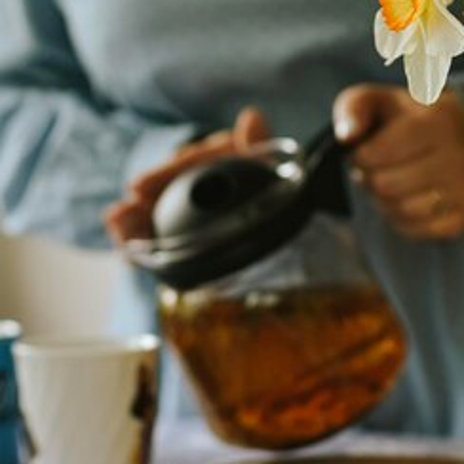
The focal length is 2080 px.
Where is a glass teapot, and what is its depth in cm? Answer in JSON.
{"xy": [272, 293], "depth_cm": 122.7}
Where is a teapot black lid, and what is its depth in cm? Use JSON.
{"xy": [234, 212], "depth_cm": 119.7}
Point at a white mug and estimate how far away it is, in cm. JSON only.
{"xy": [88, 415], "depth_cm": 122.8}
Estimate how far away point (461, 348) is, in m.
1.487
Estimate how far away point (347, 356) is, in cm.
123.0
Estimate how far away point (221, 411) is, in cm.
124.7
